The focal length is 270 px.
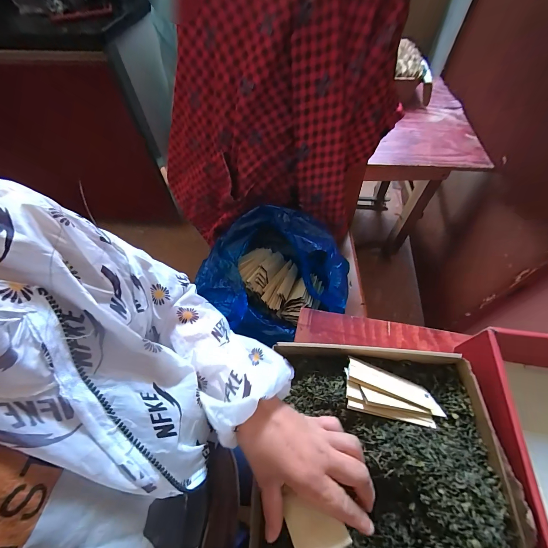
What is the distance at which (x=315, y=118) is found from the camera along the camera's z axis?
1.821ft

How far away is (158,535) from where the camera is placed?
0.208 m

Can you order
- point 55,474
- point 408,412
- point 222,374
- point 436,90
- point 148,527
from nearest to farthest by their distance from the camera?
point 55,474 → point 148,527 → point 222,374 → point 408,412 → point 436,90

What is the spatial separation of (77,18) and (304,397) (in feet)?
3.916

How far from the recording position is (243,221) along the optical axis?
0.632 m

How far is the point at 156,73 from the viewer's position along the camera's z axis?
3.446ft

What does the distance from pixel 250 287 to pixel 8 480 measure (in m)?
0.502

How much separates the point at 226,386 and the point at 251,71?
56.3cm

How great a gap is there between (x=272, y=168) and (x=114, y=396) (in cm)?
58.0

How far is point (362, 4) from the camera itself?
0.484m

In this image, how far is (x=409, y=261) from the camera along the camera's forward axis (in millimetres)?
1167

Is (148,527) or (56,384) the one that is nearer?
(56,384)

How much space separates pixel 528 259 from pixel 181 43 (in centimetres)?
90.3

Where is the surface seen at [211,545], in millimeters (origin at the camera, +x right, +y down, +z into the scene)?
(-72, 316, 310)

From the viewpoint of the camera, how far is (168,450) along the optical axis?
21.9 cm

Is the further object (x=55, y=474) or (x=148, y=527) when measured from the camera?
(x=148, y=527)

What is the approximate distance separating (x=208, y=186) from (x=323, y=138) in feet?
1.061

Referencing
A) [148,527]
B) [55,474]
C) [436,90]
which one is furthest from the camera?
[436,90]

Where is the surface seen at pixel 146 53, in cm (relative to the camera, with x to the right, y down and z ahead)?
(-47.9, -82.6, 100.1)

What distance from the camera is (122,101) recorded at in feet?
3.141

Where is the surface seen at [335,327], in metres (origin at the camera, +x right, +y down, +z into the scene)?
(0.110, 0.097, 0.481)

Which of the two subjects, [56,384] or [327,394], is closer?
[56,384]

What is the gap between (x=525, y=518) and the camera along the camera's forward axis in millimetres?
273
